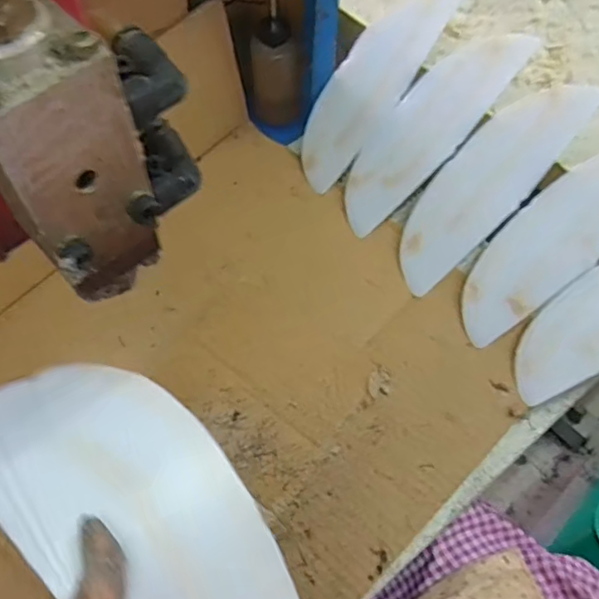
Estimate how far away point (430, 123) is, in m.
0.545
